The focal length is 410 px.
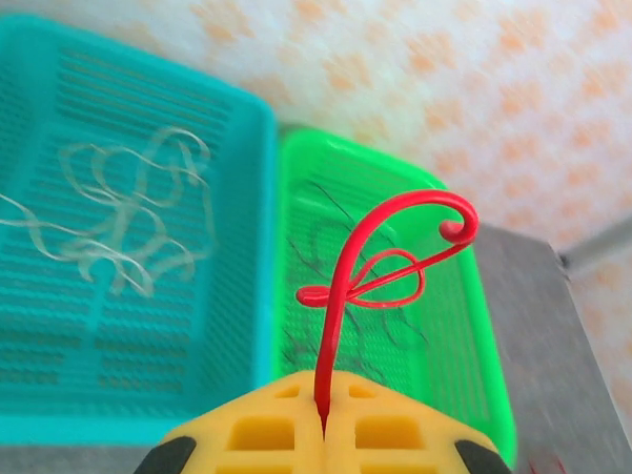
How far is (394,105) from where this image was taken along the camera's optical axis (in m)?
0.511

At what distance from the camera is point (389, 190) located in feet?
1.825

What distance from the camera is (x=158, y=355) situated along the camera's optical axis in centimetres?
37.7

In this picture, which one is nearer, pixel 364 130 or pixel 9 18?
pixel 9 18

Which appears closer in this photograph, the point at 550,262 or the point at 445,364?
the point at 445,364

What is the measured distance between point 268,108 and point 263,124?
23 millimetres

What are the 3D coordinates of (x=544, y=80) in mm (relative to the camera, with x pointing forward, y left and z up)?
(489, -272, 187)

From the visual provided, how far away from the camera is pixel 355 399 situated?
7.7 centimetres

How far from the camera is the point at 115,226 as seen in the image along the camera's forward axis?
1.377 ft

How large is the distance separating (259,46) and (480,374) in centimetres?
42.0

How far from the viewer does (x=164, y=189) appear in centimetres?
46.7

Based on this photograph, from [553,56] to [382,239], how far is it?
298 millimetres

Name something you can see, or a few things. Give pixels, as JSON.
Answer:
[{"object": "red cable", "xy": [326, 339]}]

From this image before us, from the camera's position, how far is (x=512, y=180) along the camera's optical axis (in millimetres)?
644

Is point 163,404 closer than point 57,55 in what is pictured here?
Yes

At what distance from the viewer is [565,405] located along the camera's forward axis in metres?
0.598

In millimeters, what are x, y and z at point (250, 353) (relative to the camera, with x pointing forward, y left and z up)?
(322, 51, -91)

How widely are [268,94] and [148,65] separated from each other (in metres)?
0.134
